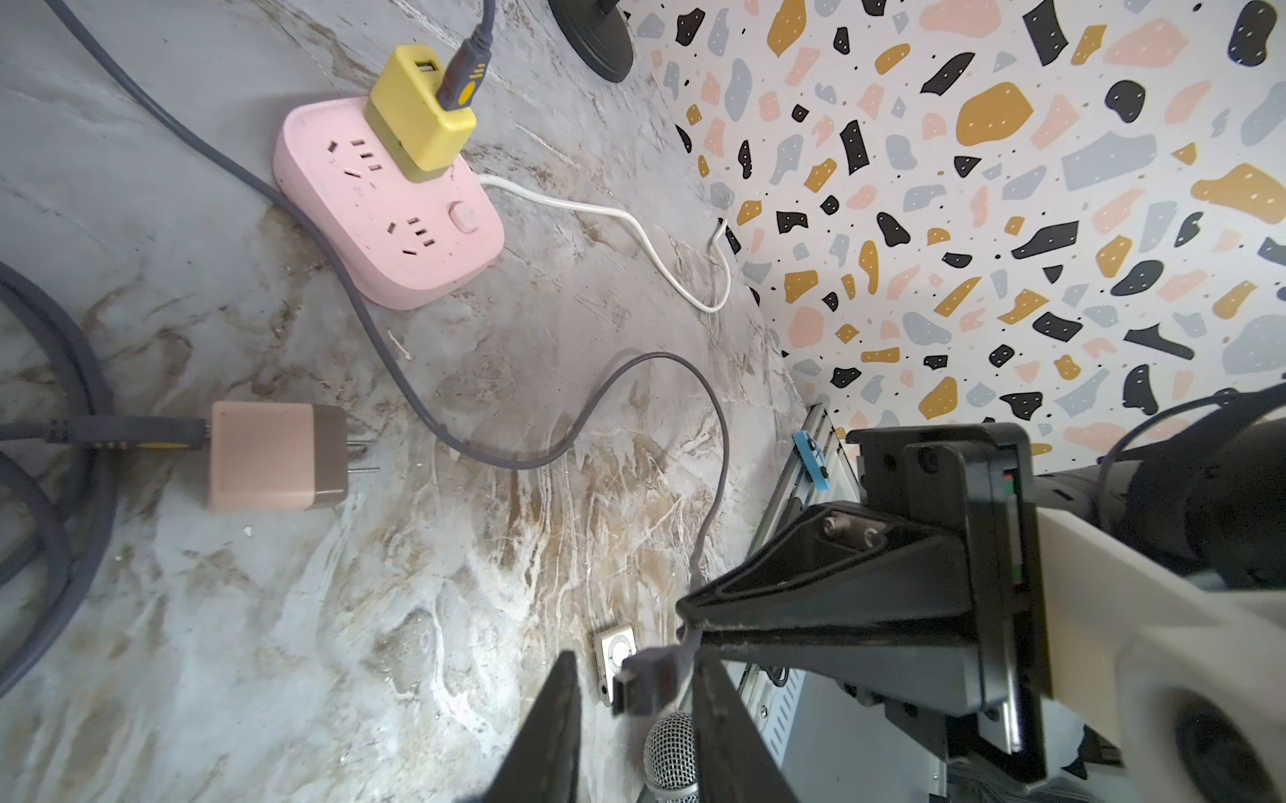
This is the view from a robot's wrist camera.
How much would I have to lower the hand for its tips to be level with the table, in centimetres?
I'd estimate 17.6 centimetres.
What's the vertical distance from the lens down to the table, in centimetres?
It's 25.1 centimetres up.
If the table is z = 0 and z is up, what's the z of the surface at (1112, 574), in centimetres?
It's 25.3 centimetres up.
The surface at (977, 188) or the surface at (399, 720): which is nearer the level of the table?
It's the surface at (399, 720).
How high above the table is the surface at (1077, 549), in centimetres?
It's 24.8 centimetres up.
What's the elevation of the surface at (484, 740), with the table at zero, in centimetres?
Its height is 0.0 centimetres.
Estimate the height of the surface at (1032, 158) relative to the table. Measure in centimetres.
Its height is 30.9 centimetres.
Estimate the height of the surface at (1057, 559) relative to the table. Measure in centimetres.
It's 24.3 centimetres up.
